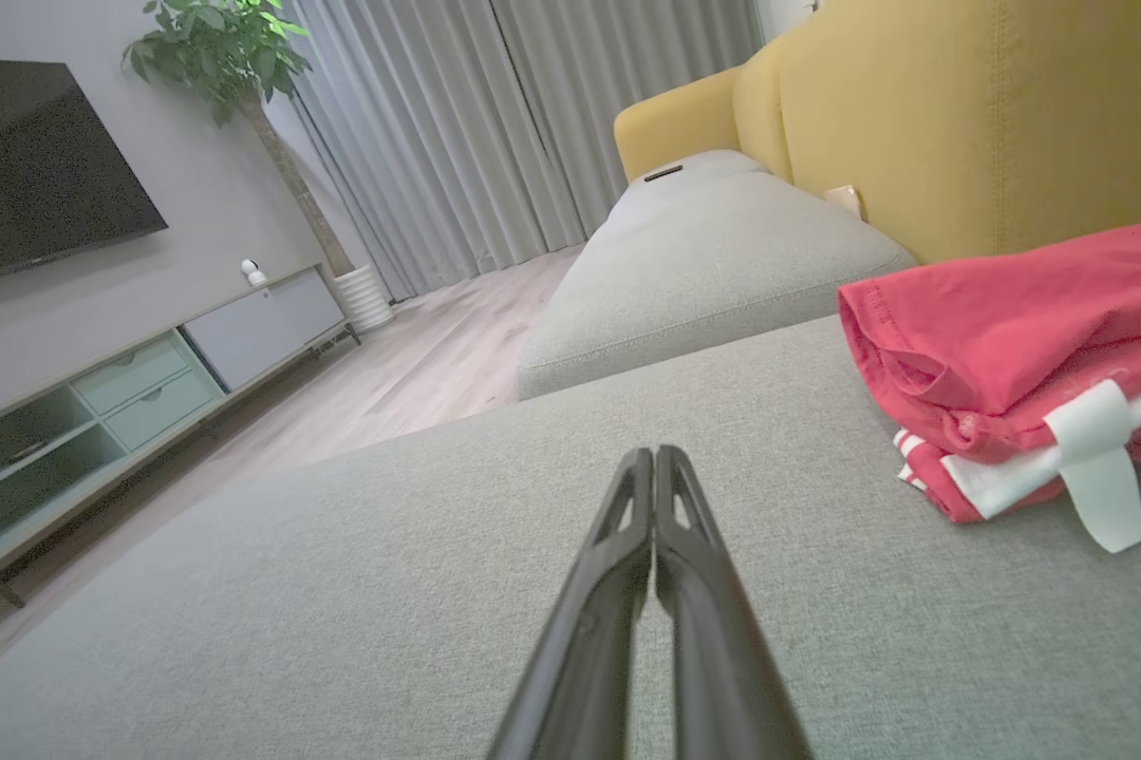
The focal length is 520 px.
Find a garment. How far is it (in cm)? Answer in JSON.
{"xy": [988, 336], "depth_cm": 23.0}
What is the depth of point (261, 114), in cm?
277.6
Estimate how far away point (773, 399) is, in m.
0.322
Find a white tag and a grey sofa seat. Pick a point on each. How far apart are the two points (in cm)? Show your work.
White tag: at (1091, 420), depth ≈ 17.7 cm
Grey sofa seat: at (312, 626), depth ≈ 27.6 cm
Difference across the image ≈ 35.3 cm
Depth difference = 27.6 − 17.7 = 9.9 cm
Straight-line distance = √(difference across the image² + depth difference²) = √(35.3² + 9.9²) = 36.7 cm
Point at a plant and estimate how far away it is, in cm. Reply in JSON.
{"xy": [218, 45], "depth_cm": 246.4}
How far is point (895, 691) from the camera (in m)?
0.163
